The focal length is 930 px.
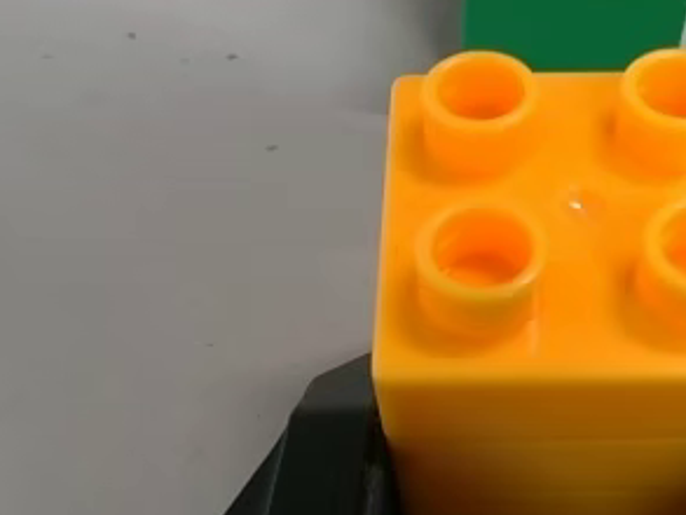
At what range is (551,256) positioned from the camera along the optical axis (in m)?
0.071

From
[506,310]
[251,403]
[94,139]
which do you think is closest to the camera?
[506,310]

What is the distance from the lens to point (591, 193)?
0.076m

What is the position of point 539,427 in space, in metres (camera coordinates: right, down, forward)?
(0.015, 0.013, 0.069)

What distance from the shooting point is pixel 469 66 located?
83 mm

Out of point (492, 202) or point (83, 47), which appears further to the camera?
point (83, 47)

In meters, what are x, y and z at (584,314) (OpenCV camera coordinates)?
(0.018, 0.004, 0.067)

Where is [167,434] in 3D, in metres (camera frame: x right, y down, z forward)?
(-0.018, 0.018, 0.097)

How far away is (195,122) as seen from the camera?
0.434 feet

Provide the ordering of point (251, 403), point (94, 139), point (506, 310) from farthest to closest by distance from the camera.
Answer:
1. point (94, 139)
2. point (251, 403)
3. point (506, 310)

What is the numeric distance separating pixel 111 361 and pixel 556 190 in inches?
2.13

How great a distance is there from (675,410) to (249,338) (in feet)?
0.171

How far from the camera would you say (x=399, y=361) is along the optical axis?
0.067m

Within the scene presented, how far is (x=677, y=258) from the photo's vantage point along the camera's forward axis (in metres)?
0.070

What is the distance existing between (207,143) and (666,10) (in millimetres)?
64

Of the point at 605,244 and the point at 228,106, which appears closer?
the point at 605,244

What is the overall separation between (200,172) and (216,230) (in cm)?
1.1

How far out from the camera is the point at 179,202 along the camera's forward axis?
121mm

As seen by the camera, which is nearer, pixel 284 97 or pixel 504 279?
pixel 504 279

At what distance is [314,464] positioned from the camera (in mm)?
72

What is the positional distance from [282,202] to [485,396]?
0.193 feet

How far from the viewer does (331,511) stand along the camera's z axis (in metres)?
0.067
